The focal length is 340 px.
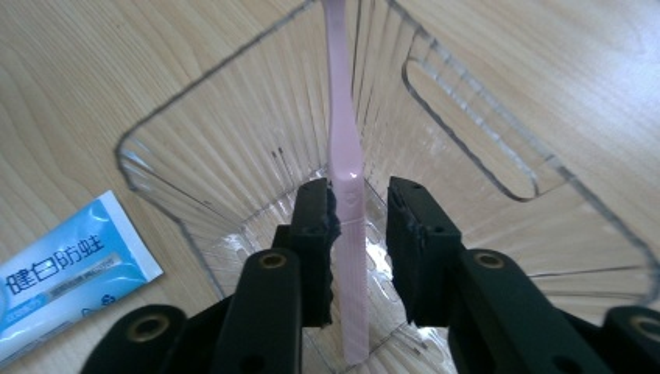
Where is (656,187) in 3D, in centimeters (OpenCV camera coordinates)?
(19.0, 0.1, 19.5)

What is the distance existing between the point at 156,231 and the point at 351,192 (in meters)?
0.15

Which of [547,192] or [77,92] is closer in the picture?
[547,192]

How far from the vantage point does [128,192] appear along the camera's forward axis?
0.20 m

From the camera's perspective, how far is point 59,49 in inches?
9.41

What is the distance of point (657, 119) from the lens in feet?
0.69

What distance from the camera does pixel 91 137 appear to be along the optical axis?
216 mm

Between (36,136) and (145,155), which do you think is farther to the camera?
(36,136)

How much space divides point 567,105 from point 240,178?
0.21m

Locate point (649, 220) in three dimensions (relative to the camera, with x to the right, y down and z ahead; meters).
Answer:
(0.181, 0.019, 0.190)

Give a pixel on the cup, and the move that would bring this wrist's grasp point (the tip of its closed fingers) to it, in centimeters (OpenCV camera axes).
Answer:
[195, 147], offset (-5.4, -2.0, 0.1)

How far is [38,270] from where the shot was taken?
0.17 m

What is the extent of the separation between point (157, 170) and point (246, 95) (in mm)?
37

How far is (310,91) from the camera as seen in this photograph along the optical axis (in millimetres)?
134

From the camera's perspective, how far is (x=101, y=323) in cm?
18.1

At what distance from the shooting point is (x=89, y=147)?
214mm

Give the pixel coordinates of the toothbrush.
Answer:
(343,156)

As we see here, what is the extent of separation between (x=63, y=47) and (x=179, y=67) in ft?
0.29
